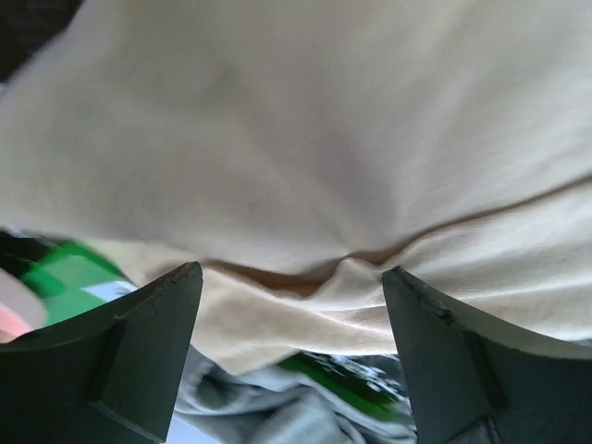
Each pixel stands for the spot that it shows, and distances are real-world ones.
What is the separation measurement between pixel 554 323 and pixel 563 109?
0.309 ft

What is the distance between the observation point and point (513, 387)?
2.55 inches

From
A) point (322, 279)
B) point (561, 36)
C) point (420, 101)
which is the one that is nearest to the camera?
point (561, 36)

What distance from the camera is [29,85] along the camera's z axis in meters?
0.109

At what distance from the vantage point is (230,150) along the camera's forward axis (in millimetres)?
123

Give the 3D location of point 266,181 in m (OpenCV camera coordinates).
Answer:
(-0.011, -0.016, 0.130)

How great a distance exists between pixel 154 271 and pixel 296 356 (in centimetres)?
13.1

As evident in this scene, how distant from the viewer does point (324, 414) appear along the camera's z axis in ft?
0.833

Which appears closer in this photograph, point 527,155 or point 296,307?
point 527,155

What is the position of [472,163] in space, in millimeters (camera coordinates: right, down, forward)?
(51, -18, 105)

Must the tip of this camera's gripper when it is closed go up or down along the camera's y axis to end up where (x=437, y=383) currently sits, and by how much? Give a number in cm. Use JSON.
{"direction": "down", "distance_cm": 2.4}

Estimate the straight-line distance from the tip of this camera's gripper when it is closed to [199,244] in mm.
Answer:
41

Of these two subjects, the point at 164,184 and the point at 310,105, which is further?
the point at 164,184

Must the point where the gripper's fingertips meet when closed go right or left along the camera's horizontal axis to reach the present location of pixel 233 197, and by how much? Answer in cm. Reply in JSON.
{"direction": "left", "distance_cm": 2.2}

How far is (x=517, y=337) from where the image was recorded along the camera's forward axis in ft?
0.250

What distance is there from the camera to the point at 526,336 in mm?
78

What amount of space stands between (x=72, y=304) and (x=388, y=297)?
0.679ft

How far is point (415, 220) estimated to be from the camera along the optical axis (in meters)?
0.124

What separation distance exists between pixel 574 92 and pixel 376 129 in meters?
0.047

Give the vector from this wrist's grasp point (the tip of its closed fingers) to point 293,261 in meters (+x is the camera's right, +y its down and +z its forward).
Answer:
(0.000, -0.004, 0.002)

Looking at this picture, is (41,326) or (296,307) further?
(41,326)

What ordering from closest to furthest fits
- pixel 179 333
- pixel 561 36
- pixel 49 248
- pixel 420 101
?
pixel 561 36 < pixel 420 101 < pixel 179 333 < pixel 49 248

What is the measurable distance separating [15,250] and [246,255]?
151mm

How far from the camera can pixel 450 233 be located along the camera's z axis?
0.402ft

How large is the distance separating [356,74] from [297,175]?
42 millimetres

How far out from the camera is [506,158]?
101mm

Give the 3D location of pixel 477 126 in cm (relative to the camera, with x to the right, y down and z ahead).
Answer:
(4.9, -2.7, 9.6)
